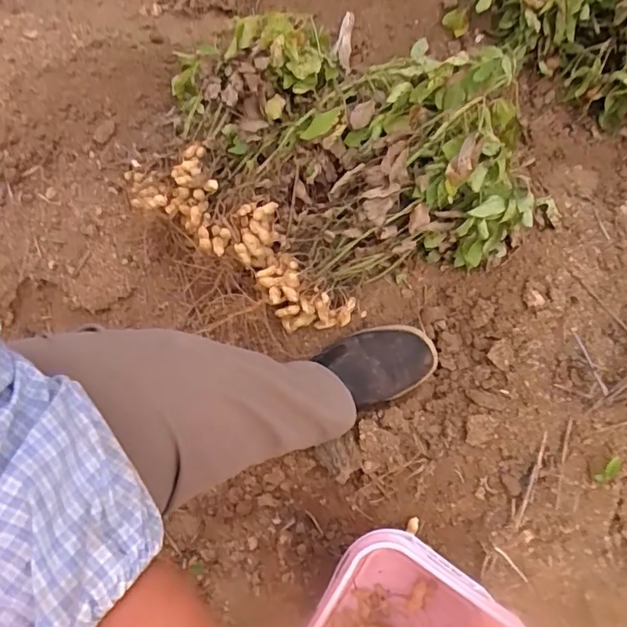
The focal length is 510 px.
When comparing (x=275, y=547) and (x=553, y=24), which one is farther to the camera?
(x=553, y=24)

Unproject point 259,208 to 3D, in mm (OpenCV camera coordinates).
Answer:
(-73, -142, 700)

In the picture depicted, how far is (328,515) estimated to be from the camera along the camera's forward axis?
2.344 ft

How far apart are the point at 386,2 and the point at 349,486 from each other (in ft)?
2.931

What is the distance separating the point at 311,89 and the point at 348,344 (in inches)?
14.31

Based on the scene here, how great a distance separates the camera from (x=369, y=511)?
69.4 cm

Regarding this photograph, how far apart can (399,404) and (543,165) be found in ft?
1.812

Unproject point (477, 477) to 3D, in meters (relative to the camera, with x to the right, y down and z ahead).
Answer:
(0.209, 0.209, 0.646)

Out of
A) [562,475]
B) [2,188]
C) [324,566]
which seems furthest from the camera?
[2,188]

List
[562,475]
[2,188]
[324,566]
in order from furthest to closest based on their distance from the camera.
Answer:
[2,188] > [324,566] > [562,475]

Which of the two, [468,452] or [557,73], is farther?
[557,73]

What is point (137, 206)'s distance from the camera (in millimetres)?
752

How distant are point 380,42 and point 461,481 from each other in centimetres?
83.6

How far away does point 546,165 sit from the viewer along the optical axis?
3.017 feet

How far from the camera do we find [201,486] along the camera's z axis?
16.14 inches

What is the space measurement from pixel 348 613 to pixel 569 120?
0.898m

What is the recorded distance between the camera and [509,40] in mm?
936

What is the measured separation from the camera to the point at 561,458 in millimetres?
624

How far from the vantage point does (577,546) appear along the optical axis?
2.024ft

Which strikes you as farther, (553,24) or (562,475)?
(553,24)

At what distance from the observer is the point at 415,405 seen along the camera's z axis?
67.2cm

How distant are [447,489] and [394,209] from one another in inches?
14.43

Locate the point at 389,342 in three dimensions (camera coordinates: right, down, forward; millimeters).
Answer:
(99, 37, 660)
